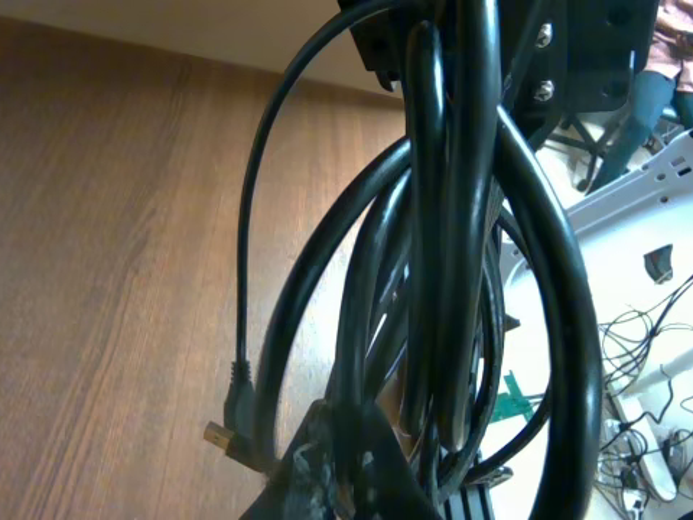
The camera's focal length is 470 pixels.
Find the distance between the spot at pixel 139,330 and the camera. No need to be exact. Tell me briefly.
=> About 50 centimeters from the camera.
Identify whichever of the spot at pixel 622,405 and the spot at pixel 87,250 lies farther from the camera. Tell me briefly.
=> The spot at pixel 622,405 is the more distant one.
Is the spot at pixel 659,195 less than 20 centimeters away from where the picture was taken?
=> Nope.
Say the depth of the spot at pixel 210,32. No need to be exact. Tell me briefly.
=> Around 80 centimeters.
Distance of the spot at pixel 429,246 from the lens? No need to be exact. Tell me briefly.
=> The spot at pixel 429,246 sits about 9 centimeters away.
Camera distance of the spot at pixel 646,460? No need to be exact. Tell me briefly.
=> Roughly 152 centimeters from the viewpoint.
